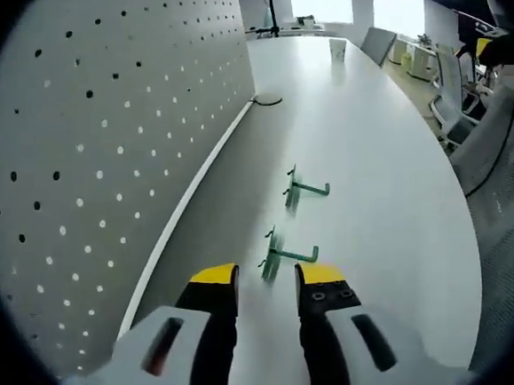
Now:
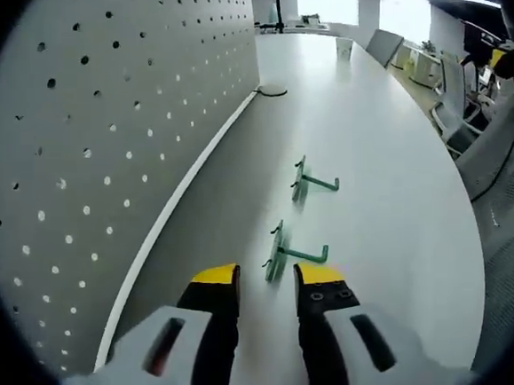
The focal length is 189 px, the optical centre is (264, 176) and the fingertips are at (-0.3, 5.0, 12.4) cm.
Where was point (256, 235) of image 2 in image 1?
[253, 237]
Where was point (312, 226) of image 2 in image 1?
[304, 229]
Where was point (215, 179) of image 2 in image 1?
[215, 191]
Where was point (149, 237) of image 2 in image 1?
[158, 245]
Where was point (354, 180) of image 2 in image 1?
[347, 183]
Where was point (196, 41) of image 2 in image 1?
[185, 46]
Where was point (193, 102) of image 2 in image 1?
[191, 119]
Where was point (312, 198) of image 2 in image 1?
[304, 203]
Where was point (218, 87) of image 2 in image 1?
[214, 100]
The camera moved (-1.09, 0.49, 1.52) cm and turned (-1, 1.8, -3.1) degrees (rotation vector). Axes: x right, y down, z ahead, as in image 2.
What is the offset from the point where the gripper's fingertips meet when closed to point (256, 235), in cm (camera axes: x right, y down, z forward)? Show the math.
Same point in image 1: (253, 237)
Lens distortion: small
Corrected for the turn = (253, 237) rotated by (1, -1.8, 3.1) degrees = (244, 233)
Shift in x = 244 - 256 = -12 px
Pixels from centre = 244 - 264 = -20 px
Depth = (focal length * move right - pixels from centre * move ahead) / shift = (189 * (-1.09) - (-20) * 1.52) / (-12) = (-206.01 - (-30.4)) / (-12) = -175.61 / (-12) = 14.6 cm
Right of the camera = (x - centre x) * depth / focal length = (256 - 264) * 14.6 / 189 = -0.6 cm
Down from the camera = (y - centre y) * depth / focal length = (235 - 176) * 14.6 / 189 = 4.6 cm
Offset = (right, down, depth) - fingertips = (-0.6, 4.6, 14.6) - (-0.3, 5.0, 12.4) = (-0.3, -0.4, 2.2) cm
If I closed now, would that point be between the fingertips? no
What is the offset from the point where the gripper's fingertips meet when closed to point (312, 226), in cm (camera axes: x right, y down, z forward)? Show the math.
Same point in image 1: (304, 229)
Lens distortion: small
Corrected for the turn = (304, 229) rotated by (1, -1.8, 3.1) degrees = (295, 227)
Shift in x = 295 - 312 = -17 px
Pixels from centre = 295 - 264 = 31 px
Depth = (focal length * move right - pixels from centre * move ahead) / shift = (189 * (-1.09) - 31 * 1.52) / (-17) = (-206.01 - 47.12) / (-17) = -253.13 / (-17) = 14.9 cm
Right of the camera: about 3.9 cm
Down from the camera: about 4.1 cm
Offset = (right, down, depth) - fingertips = (3.9, 4.1, 14.9) - (-0.3, 5.0, 12.4) = (4.2, -0.9, 2.5) cm
If I closed now, would that point be between the fingertips? no
